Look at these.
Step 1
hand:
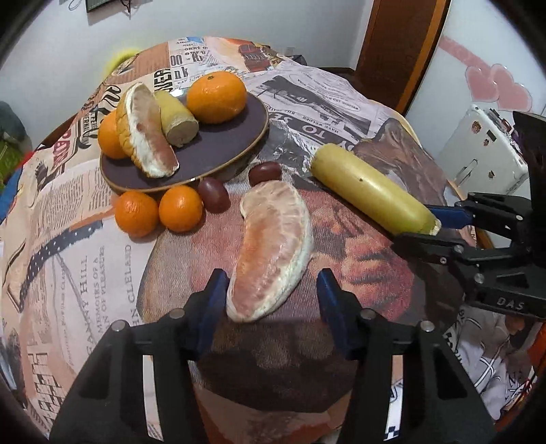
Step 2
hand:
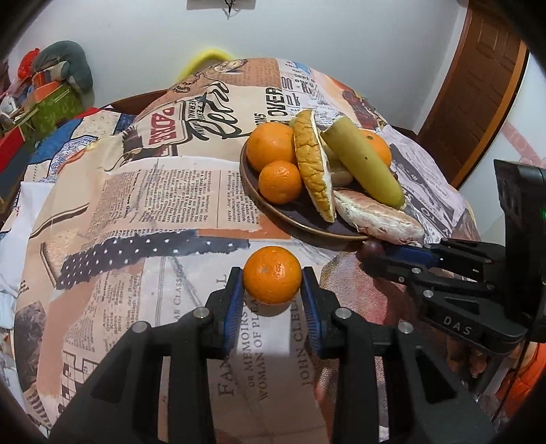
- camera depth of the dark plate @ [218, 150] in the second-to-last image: 19 cm
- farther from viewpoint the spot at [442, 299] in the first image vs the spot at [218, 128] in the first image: the spot at [218, 128] in the first image
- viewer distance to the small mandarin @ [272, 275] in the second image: 11 cm
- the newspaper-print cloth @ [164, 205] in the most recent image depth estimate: 17 cm
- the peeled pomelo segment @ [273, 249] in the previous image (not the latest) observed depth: 12 cm
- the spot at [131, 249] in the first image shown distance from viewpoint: 13 cm
